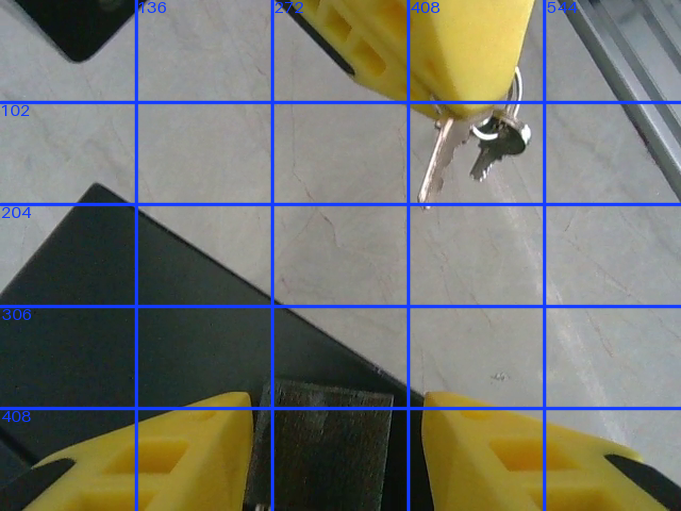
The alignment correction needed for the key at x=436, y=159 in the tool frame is 2.3 centimeters right and 5.0 centimeters up.
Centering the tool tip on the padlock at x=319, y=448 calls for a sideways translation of 0.4 centimeters left.
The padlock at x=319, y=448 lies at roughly 9.4 centimeters from the camera.
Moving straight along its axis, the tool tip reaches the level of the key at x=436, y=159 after 3.1 centimeters.
